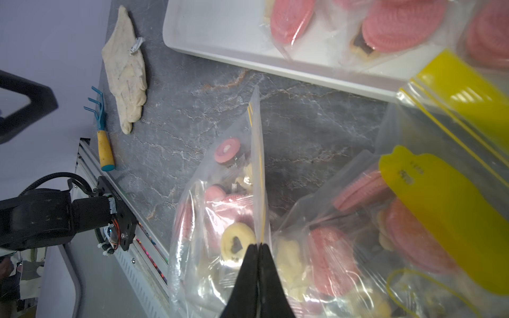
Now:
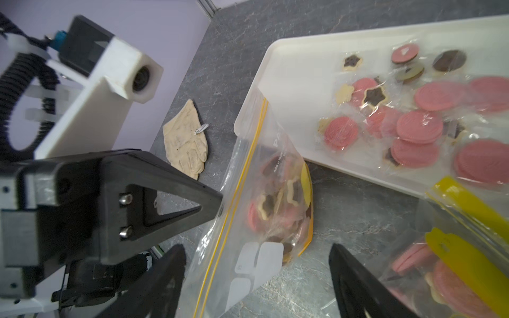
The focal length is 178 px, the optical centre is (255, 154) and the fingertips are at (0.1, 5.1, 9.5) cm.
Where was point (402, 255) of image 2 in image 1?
[349, 188]
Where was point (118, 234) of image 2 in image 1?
out of view
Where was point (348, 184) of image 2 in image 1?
[300, 96]
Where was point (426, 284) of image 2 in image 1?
[374, 226]
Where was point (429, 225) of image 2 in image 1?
[394, 143]
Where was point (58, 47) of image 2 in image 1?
out of view
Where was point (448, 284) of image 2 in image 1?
[402, 228]
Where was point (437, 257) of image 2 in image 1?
[392, 193]
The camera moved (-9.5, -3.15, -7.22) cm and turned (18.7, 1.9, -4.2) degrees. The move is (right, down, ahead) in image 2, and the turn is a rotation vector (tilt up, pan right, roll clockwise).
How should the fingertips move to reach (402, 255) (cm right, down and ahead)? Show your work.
Same point in image 1: (349, 188)
Lens distortion: small
With the camera's turn undone = (349, 188) rotated by (-18.7, -1.9, 4.2) degrees = (348, 261)
Shift in x = 348 - 402 = -54 px
Pixels from centre = 348 - 255 = 93 px
Depth = (focal length * move right - pixels from centre * move ahead) / shift = (178 * (-9.5) - 93 * (-7.22)) / (-54) = (-1691 - (-671.46)) / (-54) = -1019.54 / (-54) = 18.9 cm
Right of the camera ~ 15.6 cm
Down from the camera ~ 10.0 cm
Offset = (right, down, depth) - fingertips = (15.6, 10.0, 18.9) - (0.1, 5.1, 9.5) = (15.5, 4.9, 9.4) cm
Would the fingertips close on that exact spot? no
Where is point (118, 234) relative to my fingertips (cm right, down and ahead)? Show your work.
Same point in image 1: out of view, so can't triangulate
Depth by eye ~ 10.6 cm
Right of the camera ~ -8.2 cm
Down from the camera ~ 4.4 cm
Offset = (right, down, depth) - fingertips = (-8.2, 4.4, 10.6) - (0.1, 5.1, 9.5) = (-8.3, -0.7, 1.1) cm
Would the fingertips close on that exact spot? no
